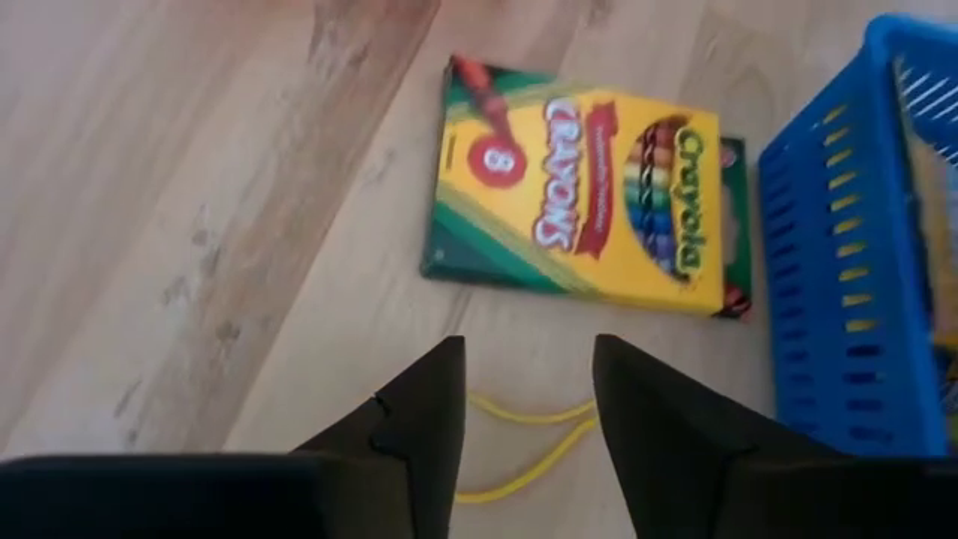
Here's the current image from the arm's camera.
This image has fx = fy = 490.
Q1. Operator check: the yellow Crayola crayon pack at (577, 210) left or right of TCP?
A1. Right

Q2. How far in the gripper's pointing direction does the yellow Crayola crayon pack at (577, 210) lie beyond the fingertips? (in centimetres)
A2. 5 cm

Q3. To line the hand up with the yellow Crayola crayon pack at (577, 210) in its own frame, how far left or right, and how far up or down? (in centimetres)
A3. 2 cm to the right, 2 cm up

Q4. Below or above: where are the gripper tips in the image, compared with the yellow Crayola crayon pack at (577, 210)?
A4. Below

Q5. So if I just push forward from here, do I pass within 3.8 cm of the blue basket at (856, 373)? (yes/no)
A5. No

